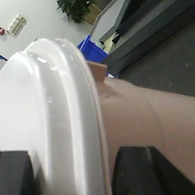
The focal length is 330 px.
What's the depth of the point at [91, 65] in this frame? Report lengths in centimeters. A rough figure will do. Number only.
15
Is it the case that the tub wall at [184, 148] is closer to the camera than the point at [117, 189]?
nope
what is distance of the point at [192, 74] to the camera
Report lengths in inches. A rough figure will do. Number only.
31
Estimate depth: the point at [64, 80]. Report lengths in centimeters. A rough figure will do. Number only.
13
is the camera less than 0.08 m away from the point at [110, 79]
nope
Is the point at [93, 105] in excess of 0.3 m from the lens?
nope
